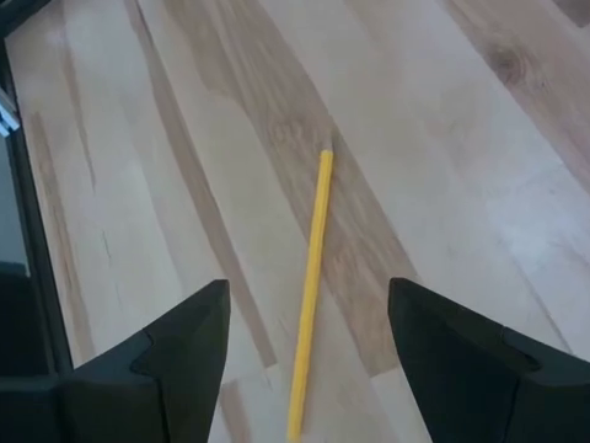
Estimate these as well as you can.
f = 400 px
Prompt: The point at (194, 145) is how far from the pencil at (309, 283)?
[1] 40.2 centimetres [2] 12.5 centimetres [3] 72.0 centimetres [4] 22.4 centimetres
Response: [2]

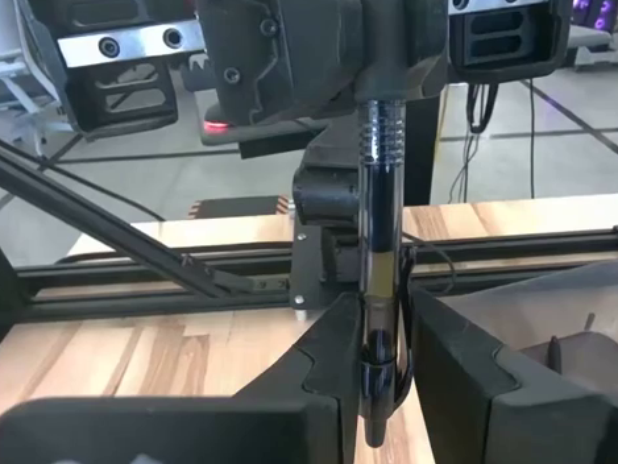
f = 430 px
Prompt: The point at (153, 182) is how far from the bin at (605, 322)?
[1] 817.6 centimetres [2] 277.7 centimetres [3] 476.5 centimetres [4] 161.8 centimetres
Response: [2]

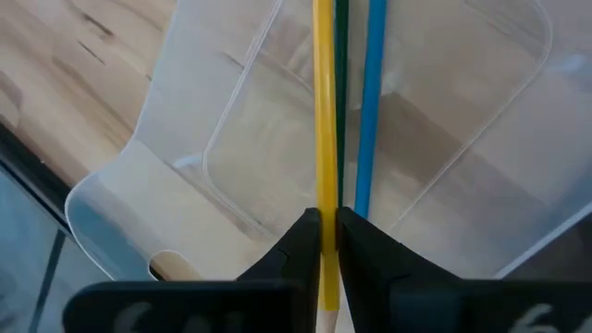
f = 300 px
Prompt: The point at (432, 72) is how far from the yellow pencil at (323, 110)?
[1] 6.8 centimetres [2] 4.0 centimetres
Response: [1]

